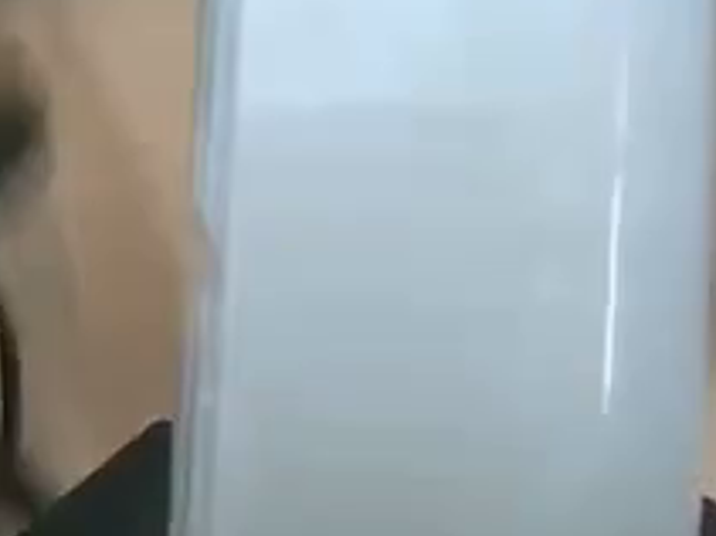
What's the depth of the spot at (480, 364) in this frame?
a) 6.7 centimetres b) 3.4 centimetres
a
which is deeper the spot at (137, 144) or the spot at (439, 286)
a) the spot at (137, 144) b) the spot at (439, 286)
a
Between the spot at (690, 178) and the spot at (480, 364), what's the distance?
1.8 centimetres
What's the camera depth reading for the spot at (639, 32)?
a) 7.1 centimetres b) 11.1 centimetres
a
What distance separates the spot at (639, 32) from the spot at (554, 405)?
2.4 centimetres
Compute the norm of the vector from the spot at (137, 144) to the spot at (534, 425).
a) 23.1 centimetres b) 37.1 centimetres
b
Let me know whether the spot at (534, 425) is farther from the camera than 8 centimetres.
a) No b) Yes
a
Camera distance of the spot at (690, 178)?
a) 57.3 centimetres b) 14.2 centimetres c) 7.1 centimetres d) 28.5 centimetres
c
